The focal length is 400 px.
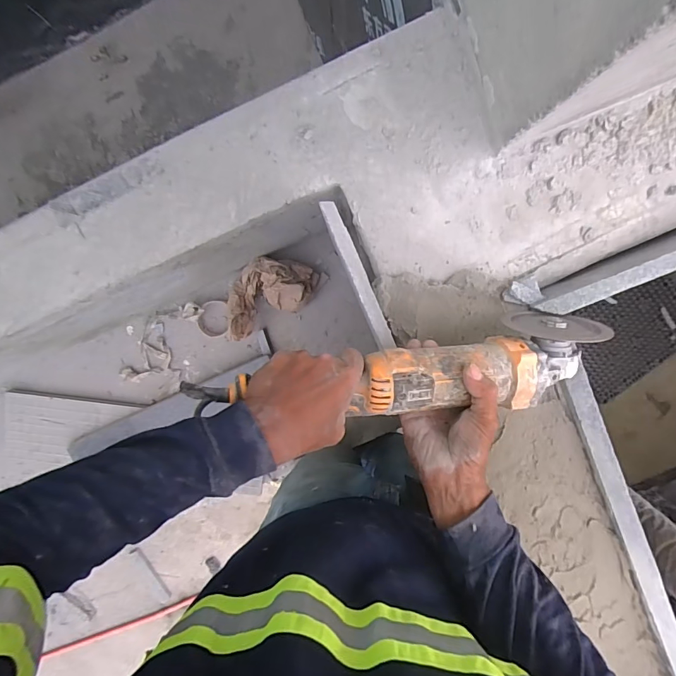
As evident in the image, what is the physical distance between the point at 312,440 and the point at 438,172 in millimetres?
369

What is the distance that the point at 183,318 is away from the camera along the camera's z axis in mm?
878

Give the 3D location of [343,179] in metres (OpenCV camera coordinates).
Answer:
(0.007, -0.202, 0.511)

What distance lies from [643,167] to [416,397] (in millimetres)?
427

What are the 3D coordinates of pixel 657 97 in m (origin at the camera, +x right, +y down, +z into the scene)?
(0.391, -0.294, 0.492)

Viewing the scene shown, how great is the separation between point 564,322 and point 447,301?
0.132 metres

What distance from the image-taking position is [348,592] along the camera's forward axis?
305mm

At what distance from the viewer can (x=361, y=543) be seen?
366mm

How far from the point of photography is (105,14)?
1527mm

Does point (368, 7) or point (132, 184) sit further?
point (368, 7)

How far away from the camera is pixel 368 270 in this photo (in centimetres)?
54.7

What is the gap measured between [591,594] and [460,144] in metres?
0.630

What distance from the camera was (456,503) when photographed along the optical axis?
38.4cm

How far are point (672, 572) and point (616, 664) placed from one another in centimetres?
17.9

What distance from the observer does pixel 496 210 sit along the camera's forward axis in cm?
51.4

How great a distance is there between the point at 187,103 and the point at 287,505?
1.617 m

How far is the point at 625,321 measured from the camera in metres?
1.587

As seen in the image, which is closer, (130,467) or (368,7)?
(130,467)

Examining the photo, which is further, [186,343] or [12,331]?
[186,343]

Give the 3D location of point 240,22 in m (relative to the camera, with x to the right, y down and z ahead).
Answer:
(-0.387, -1.252, 1.597)

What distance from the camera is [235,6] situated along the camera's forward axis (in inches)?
62.60

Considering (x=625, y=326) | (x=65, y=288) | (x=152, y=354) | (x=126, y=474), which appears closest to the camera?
(x=126, y=474)

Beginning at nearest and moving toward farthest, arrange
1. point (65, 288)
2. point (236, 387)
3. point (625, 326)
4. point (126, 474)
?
1. point (126, 474)
2. point (236, 387)
3. point (65, 288)
4. point (625, 326)
